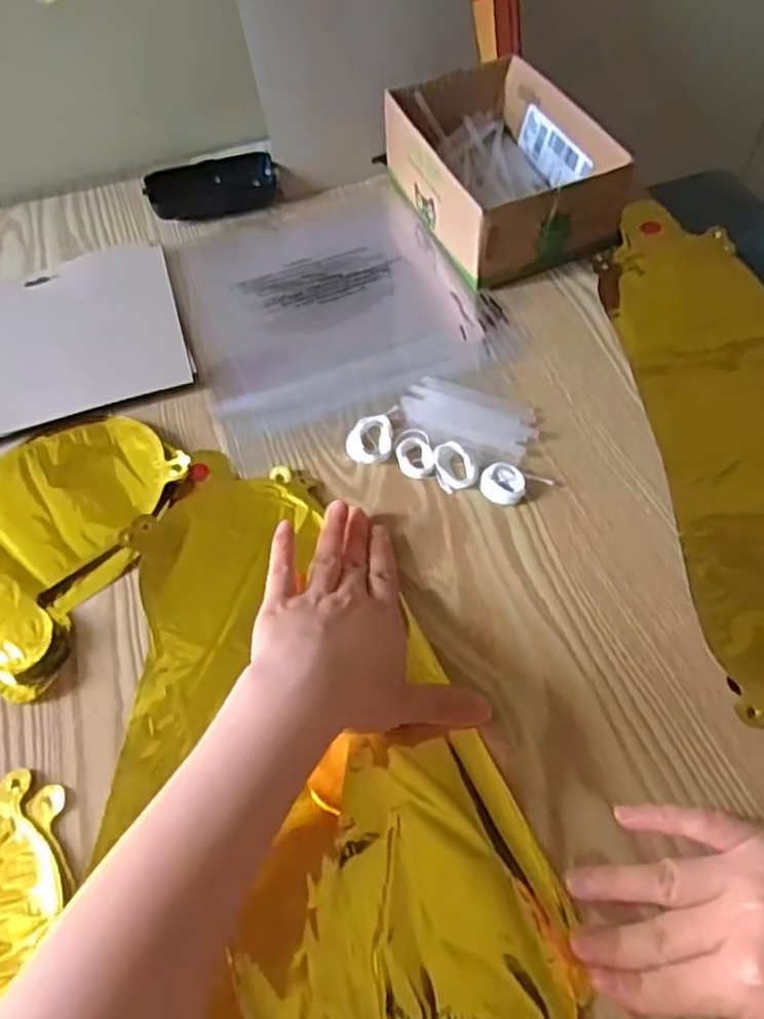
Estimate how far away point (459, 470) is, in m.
0.452
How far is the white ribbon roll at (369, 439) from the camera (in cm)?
47.5
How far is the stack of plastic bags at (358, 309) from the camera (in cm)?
56.5
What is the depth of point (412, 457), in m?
0.461
